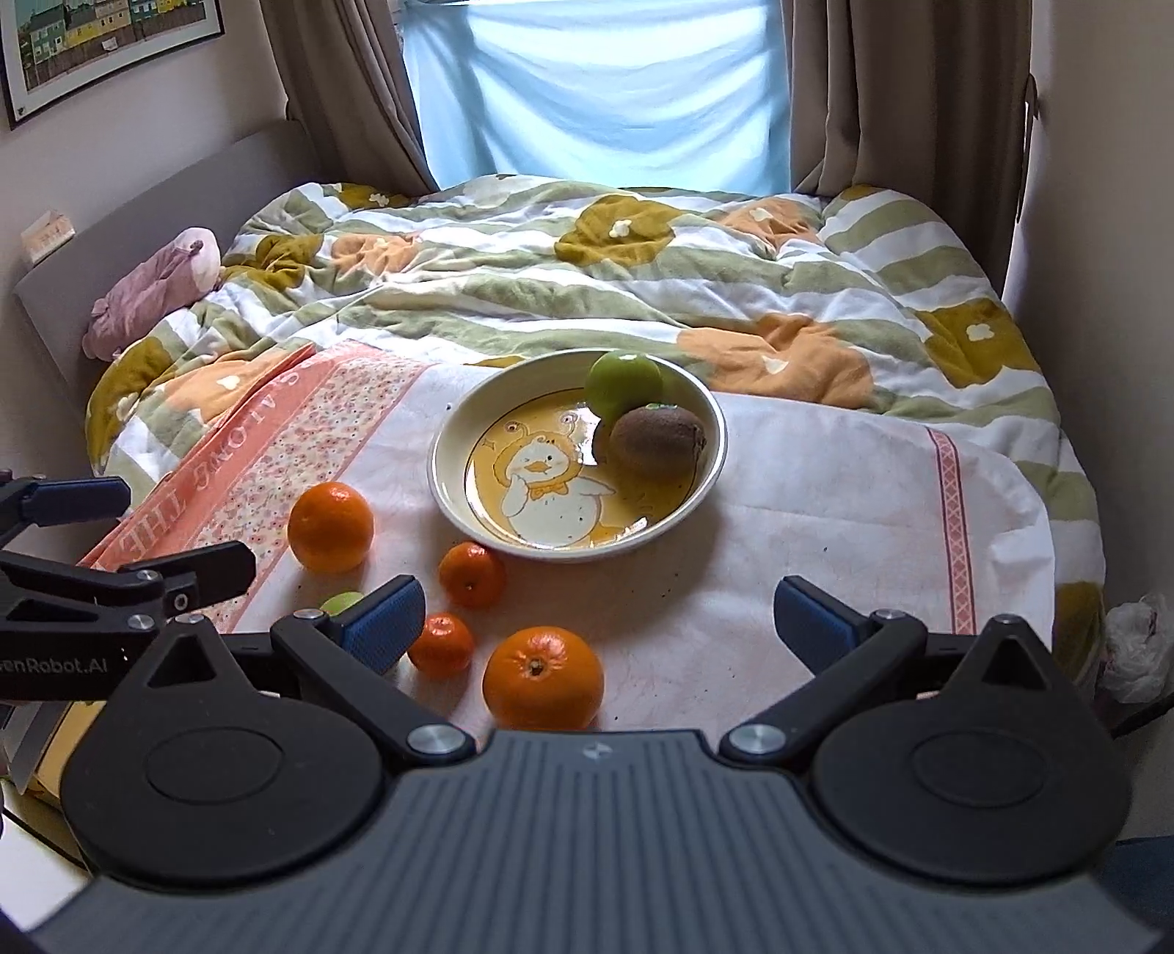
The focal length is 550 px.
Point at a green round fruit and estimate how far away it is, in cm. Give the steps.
Pixel: (621, 382)
Endpoints: (585, 399), (656, 366)
Size in pixels = √((656 - 585)² + (399 - 366)²) = 78 px
Physical size ≈ 5.6 cm
Depth = focal length × physical size / size in pixels = 550 × 5.6 / 78 = 39.5 cm
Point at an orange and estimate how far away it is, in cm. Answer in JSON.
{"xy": [544, 677], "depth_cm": 23.4}
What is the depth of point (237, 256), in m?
1.154
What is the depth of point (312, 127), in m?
1.409
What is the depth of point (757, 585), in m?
0.303
